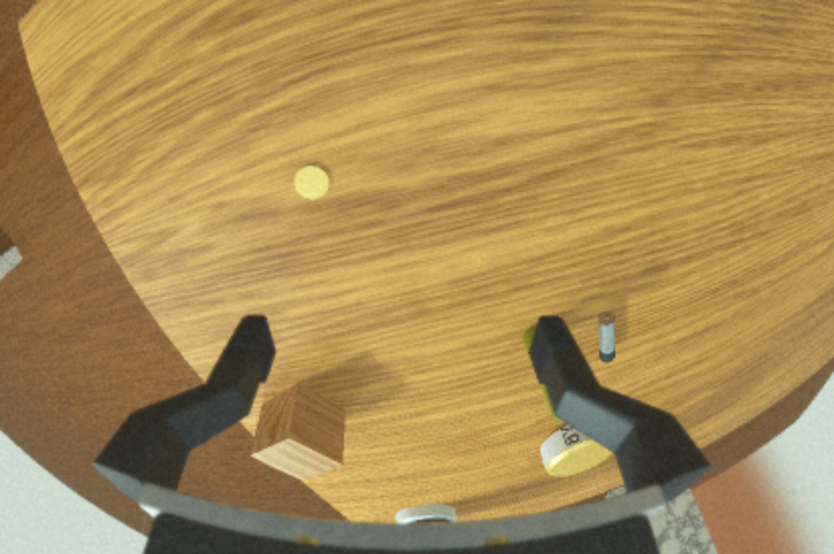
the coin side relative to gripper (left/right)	left
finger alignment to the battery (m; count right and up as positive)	(+0.158, -0.104)
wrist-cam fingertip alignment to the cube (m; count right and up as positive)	(-0.076, -0.159)
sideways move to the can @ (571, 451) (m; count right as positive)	+0.173
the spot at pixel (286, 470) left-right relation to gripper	left
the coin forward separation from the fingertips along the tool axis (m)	0.100
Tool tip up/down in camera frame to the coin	up
